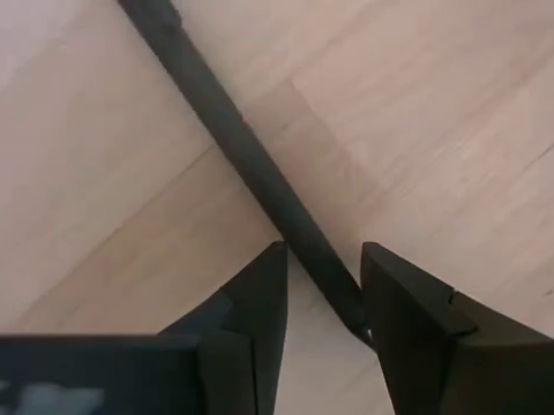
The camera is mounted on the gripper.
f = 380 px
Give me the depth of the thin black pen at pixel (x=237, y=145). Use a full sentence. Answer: The thin black pen at pixel (x=237, y=145) sits 0.098 metres from the camera.
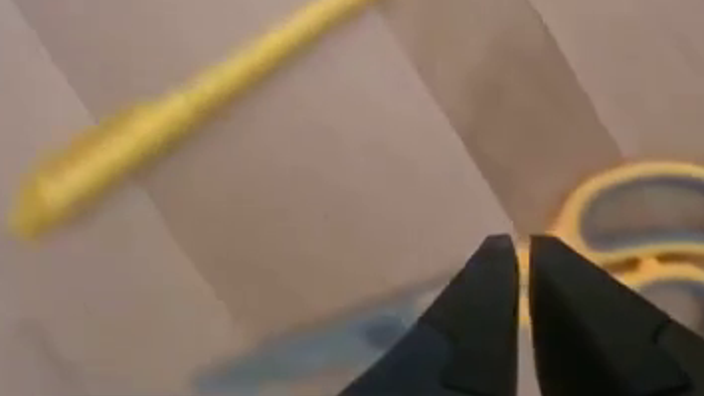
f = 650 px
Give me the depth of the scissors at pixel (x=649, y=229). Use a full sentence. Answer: The scissors at pixel (x=649, y=229) sits 0.219 metres from the camera.
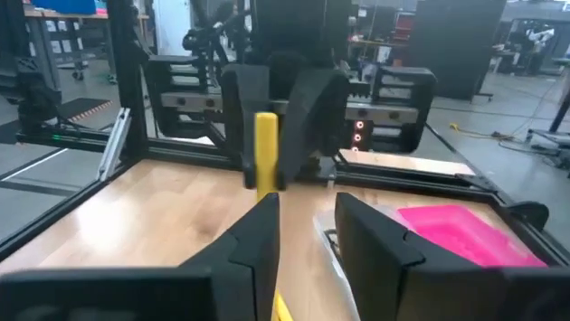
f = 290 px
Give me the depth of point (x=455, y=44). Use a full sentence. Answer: Point (x=455, y=44) sits 4.600 metres from the camera.
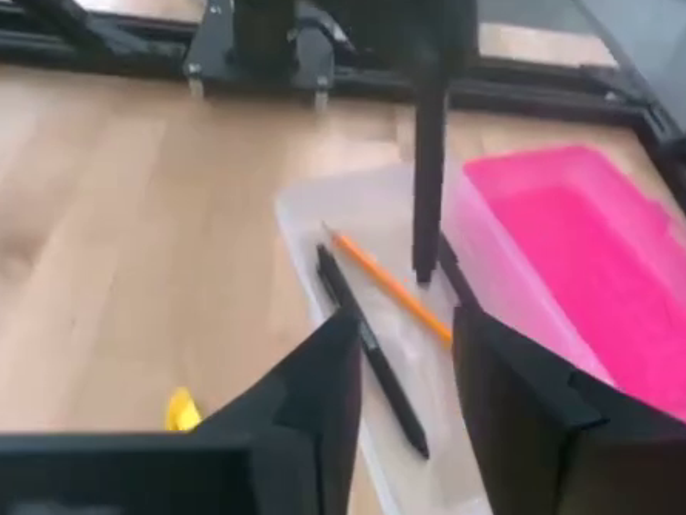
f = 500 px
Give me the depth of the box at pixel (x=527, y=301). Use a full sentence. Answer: The box at pixel (x=527, y=301) sits 0.301 metres from the camera.
